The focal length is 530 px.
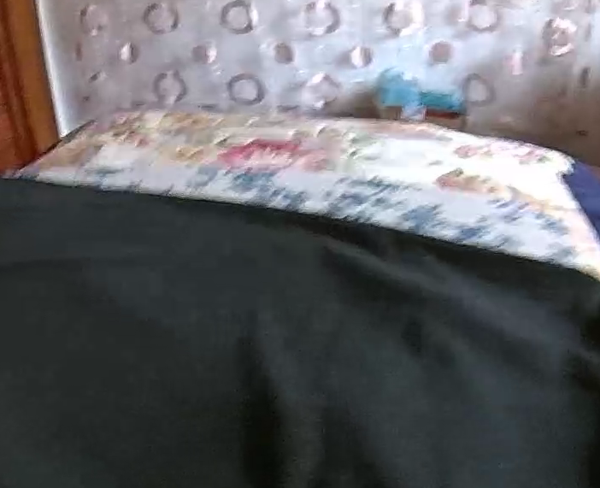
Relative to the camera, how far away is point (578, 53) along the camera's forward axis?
1.842 metres

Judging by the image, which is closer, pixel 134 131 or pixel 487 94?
pixel 134 131

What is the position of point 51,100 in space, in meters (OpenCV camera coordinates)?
(-1.093, -0.719, 2.238)

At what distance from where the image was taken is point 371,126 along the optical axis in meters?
1.582

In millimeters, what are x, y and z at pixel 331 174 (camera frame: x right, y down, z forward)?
(74, -166, 1272)

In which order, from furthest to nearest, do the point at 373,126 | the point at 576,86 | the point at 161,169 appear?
1. the point at 576,86
2. the point at 373,126
3. the point at 161,169

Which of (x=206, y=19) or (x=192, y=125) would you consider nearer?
(x=192, y=125)

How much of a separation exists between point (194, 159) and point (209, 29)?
3.188ft

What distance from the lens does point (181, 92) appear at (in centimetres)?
221.0

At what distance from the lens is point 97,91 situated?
2245 millimetres

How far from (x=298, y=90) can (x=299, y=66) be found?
0.103 m

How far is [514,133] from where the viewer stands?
204.9 centimetres

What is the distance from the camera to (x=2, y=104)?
4.009 feet

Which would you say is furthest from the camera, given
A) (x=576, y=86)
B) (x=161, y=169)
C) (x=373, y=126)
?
(x=576, y=86)

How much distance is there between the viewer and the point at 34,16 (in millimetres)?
2011

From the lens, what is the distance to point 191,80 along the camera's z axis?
217.9cm

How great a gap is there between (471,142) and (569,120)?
0.800 meters

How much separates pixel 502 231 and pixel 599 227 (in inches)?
11.37

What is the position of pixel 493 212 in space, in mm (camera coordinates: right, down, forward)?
(423, -87, 1138)

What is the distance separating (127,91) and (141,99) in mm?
72

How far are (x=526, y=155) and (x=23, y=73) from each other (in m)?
1.404

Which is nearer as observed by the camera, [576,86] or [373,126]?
[373,126]

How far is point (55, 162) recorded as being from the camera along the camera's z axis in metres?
1.362
